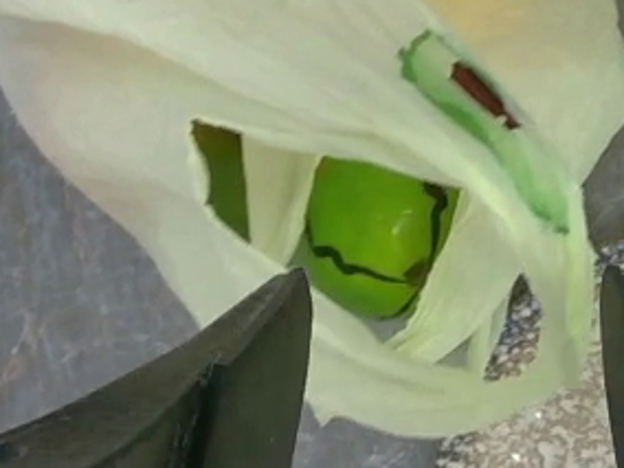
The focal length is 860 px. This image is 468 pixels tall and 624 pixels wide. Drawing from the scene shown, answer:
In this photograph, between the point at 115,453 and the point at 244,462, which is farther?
the point at 244,462

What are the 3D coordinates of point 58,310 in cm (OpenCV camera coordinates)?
(-14.4, 4.4, 53.5)

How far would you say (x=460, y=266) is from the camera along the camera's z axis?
0.30 m

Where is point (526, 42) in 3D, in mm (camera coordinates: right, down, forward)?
(74, -67, 290)

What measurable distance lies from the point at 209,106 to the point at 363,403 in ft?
0.27

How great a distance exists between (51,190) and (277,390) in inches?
17.21

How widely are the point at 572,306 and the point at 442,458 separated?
0.24 meters

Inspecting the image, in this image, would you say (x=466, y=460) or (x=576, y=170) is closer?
(x=576, y=170)

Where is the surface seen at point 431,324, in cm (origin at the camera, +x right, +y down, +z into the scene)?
(4.2, 3.1, 30.1)

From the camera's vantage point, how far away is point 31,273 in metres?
0.55

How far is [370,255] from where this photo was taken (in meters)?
0.33

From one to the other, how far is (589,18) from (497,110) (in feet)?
0.49

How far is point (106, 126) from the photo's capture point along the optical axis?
277 millimetres

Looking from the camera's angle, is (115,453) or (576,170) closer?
(115,453)

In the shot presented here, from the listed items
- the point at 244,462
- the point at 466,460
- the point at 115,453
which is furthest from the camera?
the point at 466,460

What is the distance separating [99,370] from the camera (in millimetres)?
520

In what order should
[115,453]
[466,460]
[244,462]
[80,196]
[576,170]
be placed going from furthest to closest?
[80,196]
[466,460]
[576,170]
[244,462]
[115,453]

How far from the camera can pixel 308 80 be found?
7.11 inches

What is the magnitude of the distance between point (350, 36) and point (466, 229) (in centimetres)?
12.0

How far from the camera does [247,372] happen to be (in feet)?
0.35

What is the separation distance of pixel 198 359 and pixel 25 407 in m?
0.48

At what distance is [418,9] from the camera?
0.19 metres

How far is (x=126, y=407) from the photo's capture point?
92 mm
